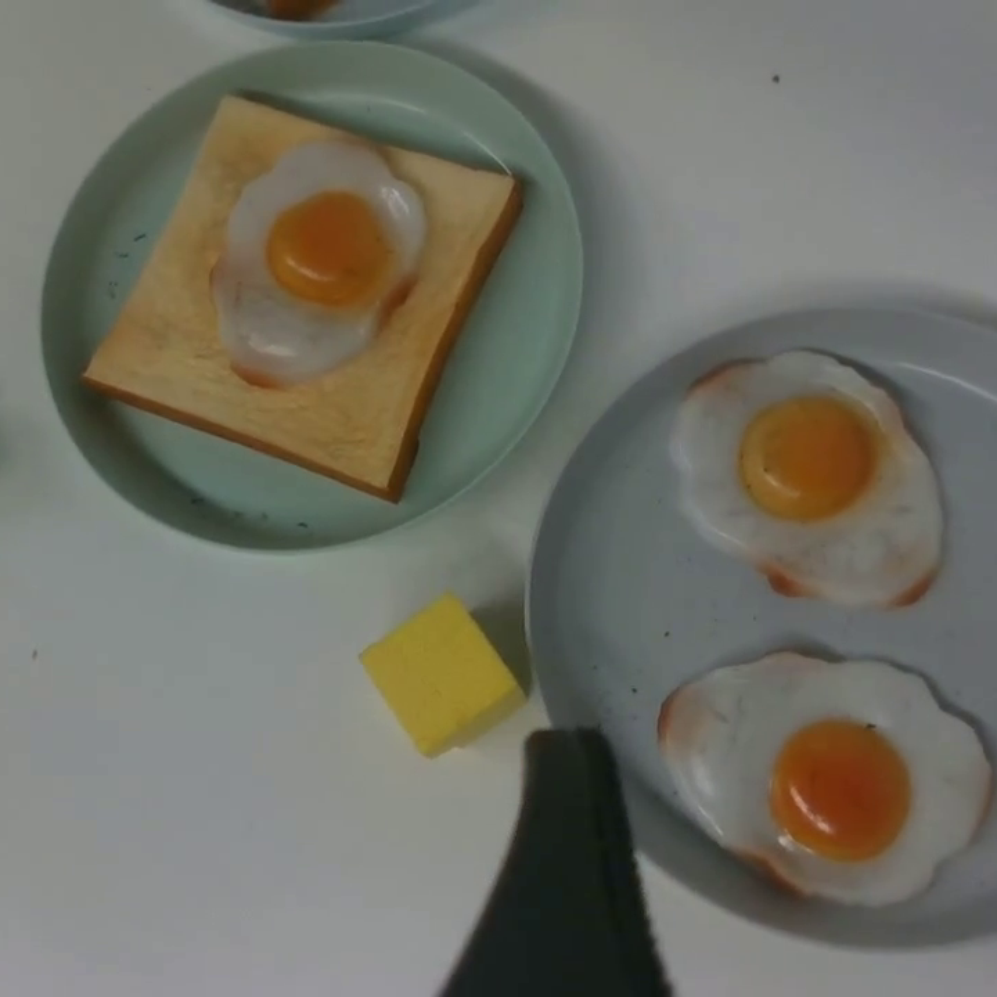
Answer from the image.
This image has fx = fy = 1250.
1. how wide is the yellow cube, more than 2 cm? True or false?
true
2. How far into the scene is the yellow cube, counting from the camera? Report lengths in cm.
around 36.4 cm
